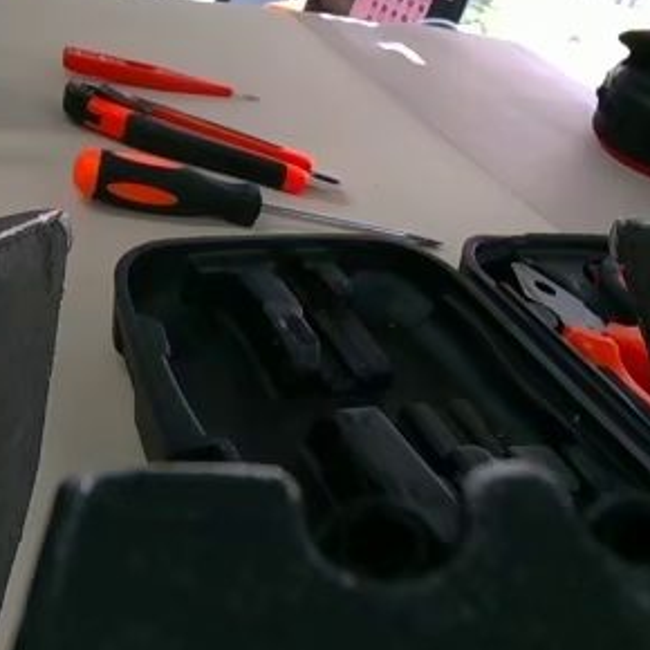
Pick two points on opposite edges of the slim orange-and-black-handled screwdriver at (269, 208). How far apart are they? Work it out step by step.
True span ~ 19.3 cm
Opposite edges: (74, 169), (439, 242)
Span in the image = sqrt((439 - 74)**2 + (242 - 169)**2) = 372 px
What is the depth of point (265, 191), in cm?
47.4
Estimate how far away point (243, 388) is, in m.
0.302
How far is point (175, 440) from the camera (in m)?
0.242
